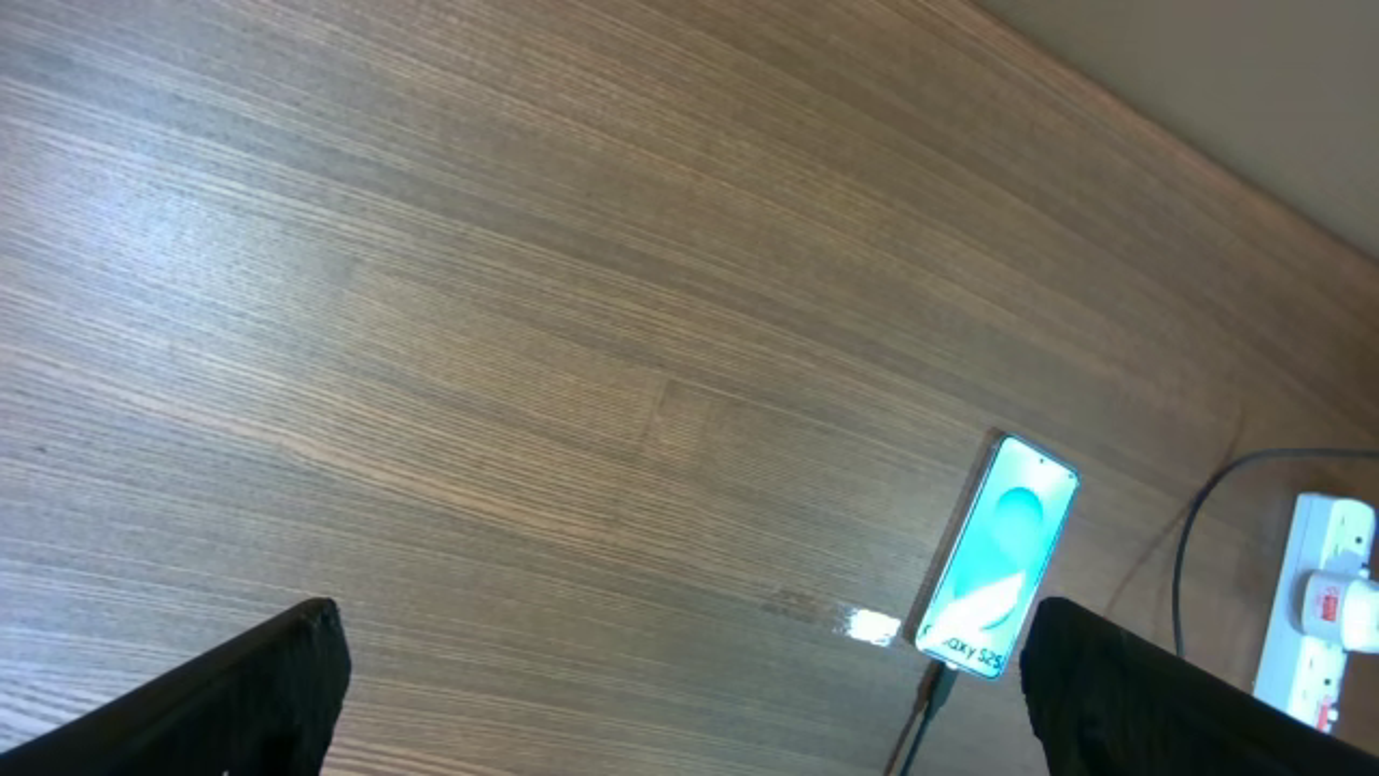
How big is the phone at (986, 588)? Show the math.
True span ≈ 14.6 cm
Edge pixels: (955, 664), (1044, 451)
Apparent span = √((1044 − 955)² + (664 − 451)²) = 231 px
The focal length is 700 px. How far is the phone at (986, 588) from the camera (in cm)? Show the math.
Distance = focal length × true span / apparent span = 700 × 14.6 / 231 = 44.2 cm
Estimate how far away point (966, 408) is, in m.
0.44
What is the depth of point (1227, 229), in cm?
50.0
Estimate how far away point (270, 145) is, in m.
0.32
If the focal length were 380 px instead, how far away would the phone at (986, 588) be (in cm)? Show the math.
Distance = focal length × true span / apparent span = 380 × 14.6 / 231 = 24.0 cm
